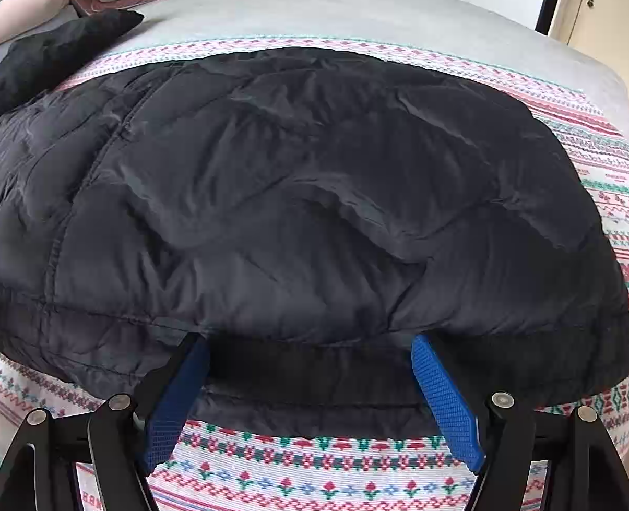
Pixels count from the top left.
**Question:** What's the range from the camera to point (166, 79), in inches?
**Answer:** 7.2 inches

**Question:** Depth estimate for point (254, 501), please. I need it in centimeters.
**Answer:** 11.3 centimeters

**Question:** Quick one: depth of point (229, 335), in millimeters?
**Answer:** 109 millimeters

